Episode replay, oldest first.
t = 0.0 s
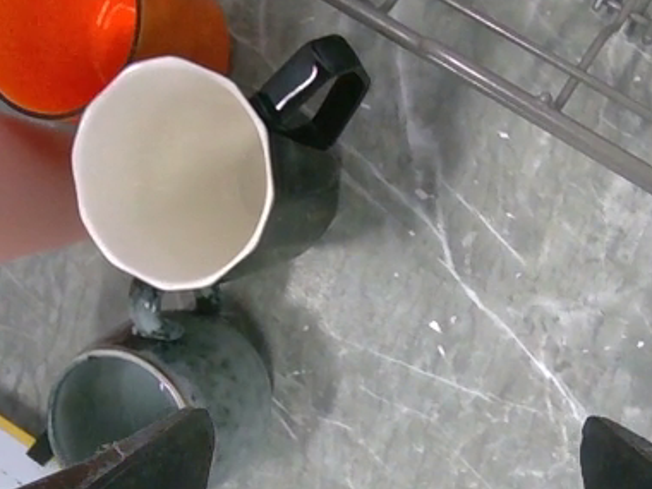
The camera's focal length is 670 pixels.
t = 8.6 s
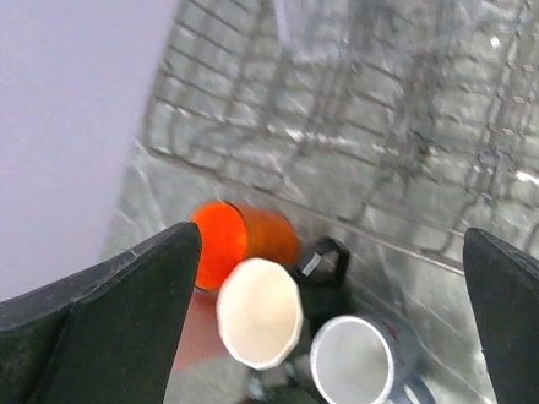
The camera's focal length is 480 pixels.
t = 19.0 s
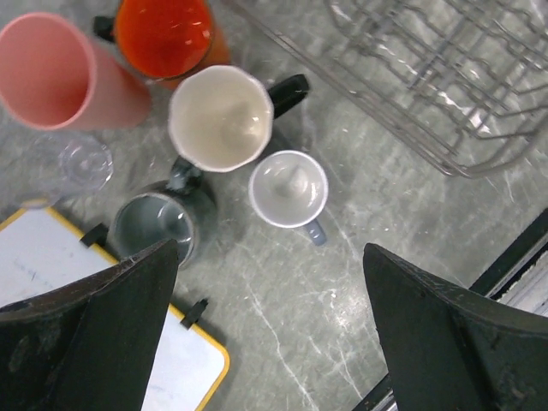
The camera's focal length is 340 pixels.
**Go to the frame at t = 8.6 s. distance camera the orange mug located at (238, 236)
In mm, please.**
About 451 millimetres

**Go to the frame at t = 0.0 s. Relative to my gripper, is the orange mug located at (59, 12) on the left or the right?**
Left

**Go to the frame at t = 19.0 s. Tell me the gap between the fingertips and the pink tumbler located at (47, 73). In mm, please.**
About 283 millimetres

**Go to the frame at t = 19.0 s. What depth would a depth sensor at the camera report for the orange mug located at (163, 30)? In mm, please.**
About 345 millimetres

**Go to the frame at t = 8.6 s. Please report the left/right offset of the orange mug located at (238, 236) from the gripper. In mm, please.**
Left: 94 millimetres

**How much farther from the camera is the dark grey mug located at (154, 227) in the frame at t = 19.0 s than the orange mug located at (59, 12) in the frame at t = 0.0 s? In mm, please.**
62 millimetres

